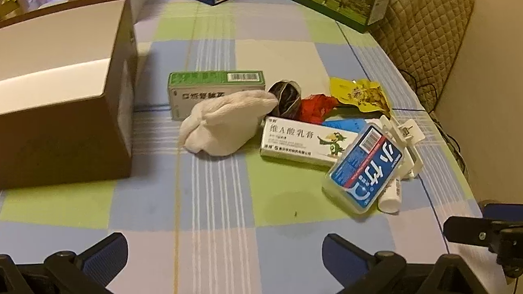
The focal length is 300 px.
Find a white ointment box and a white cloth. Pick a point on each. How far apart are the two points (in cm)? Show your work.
White ointment box: at (300, 145), depth ≈ 31.0 cm
White cloth: at (225, 127), depth ≈ 30.2 cm
Offset in the image plane ≈ 8.0 cm
Depth offset = 31.0 - 30.2 = 0.8 cm
Straight-line distance = √(offset in the image plane² + depth offset²) = √(8.0² + 0.8²) = 8.0 cm
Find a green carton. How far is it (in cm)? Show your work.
Location: (215, 89)
Opposite edges: (168, 97), (265, 86)
Size in pixels = √((265 - 168)² + (97 - 86)²) = 98 px
True size ≈ 11.3 cm
Depth = focal length × true size / size in pixels = 300 × 11.3 / 98 = 34.6 cm
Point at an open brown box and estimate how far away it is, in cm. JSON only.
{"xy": [24, 117], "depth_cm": 21.5}
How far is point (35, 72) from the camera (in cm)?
42.1
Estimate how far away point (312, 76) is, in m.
0.430
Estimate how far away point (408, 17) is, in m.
0.637
